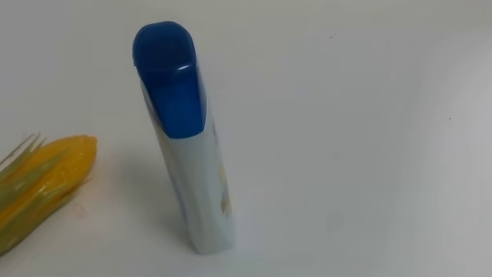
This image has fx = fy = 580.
- Can you tell whether the bottle at column 185, row 138 is broader than 6 cm?
- No.
- Please tell me the depth of the bottle at column 185, row 138 as seen from the camera. Measure in cm.
- 32.2 cm.
